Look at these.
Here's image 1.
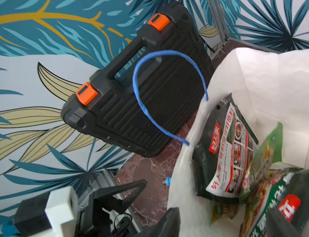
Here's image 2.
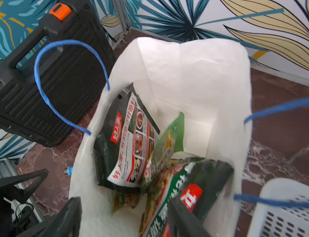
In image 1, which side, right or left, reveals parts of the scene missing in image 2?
left
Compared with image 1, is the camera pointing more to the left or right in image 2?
right
